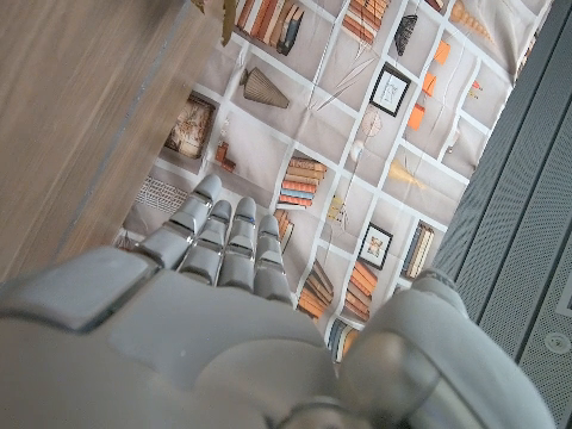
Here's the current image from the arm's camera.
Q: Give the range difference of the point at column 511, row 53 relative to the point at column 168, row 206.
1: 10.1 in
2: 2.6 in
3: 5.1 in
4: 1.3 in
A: 1
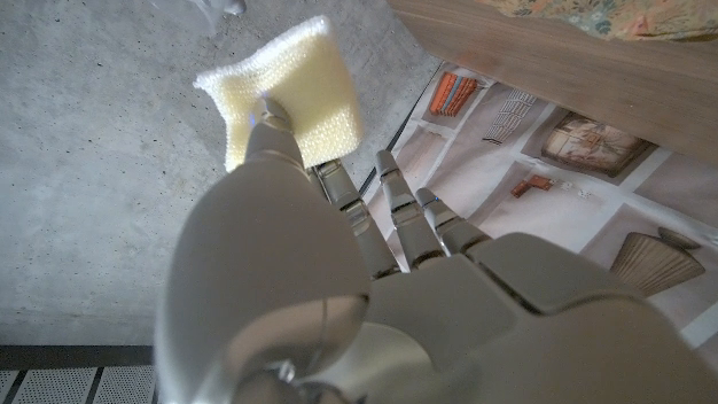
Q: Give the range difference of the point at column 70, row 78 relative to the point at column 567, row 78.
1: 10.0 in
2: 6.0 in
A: 2
